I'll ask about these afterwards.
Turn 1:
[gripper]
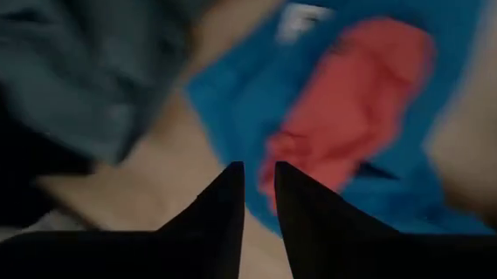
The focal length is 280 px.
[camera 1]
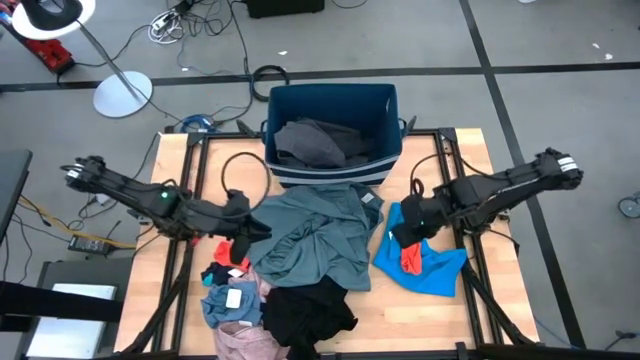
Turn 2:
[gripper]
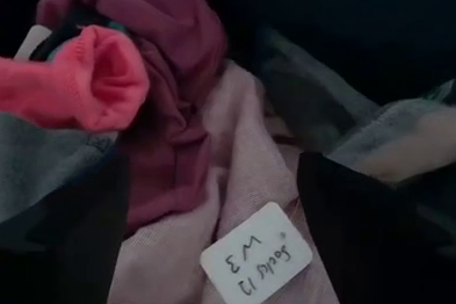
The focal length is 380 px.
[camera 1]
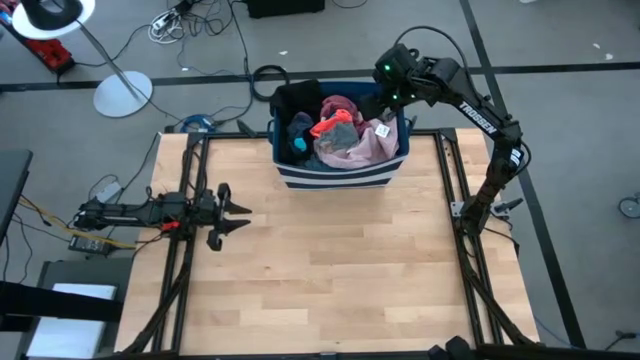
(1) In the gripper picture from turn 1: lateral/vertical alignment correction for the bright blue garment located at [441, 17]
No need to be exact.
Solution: Move 11 cm right and 6 cm up to align with the bright blue garment located at [441, 17].
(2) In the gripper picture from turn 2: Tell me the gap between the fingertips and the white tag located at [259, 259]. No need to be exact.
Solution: approx 10 cm
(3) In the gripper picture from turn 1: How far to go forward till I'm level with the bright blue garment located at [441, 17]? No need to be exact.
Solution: Roughly 8 cm ahead of the tips.
